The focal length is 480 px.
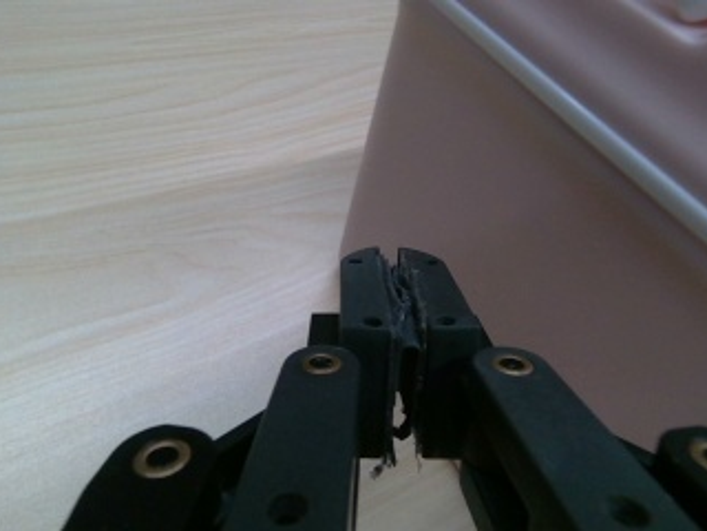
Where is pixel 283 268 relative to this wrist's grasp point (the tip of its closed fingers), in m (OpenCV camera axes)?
(-0.040, -0.006, 0.101)

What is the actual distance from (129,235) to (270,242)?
62mm

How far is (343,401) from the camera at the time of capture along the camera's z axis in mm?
62

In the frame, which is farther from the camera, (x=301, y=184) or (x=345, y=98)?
(x=345, y=98)

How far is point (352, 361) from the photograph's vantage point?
7.1cm

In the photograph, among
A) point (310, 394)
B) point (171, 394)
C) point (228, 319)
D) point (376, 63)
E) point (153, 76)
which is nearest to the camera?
point (310, 394)

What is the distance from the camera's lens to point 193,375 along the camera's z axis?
17.8 cm

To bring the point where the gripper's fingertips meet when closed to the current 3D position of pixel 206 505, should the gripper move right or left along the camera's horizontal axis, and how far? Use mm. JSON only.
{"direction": "left", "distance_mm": 25}

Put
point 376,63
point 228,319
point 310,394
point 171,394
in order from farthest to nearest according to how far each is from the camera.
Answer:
point 376,63, point 228,319, point 171,394, point 310,394

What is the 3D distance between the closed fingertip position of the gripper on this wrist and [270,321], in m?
0.095

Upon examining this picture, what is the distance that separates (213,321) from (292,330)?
32 mm

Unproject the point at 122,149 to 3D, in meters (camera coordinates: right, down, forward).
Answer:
(-0.116, -0.058, 0.239)

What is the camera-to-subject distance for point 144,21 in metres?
0.315

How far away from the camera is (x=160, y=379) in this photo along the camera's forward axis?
0.174 m

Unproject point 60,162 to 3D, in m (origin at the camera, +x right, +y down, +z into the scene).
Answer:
(-0.140, -0.049, 0.226)

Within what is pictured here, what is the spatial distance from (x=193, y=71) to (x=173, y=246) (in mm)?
137

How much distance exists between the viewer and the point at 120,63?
282 millimetres

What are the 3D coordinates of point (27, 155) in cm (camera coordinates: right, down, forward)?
(-15.5, -5.2, 22.5)

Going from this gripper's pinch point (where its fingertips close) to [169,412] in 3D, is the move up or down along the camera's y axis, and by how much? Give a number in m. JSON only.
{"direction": "down", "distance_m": 0.044}

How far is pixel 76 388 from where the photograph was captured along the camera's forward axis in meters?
0.166

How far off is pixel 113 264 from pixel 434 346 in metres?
0.166

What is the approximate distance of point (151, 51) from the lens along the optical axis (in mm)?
294

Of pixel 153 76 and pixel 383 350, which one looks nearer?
pixel 383 350

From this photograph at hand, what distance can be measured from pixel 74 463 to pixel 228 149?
16.4 centimetres

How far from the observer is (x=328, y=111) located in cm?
29.2

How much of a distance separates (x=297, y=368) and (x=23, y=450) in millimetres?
135

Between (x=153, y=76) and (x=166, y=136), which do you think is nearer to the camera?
(x=166, y=136)
